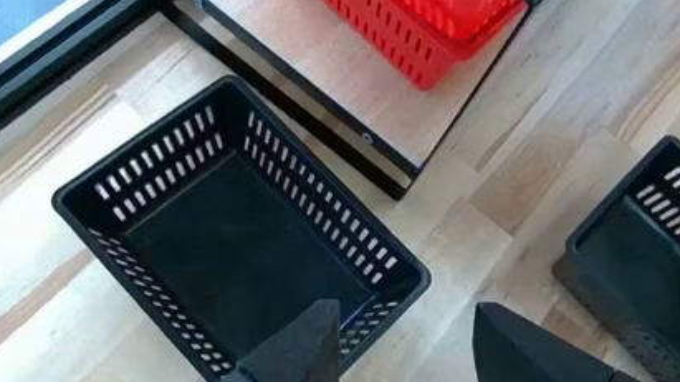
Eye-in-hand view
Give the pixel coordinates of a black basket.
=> (232, 247)
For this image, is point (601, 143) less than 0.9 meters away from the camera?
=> Yes.
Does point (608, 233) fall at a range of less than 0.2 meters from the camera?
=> No.
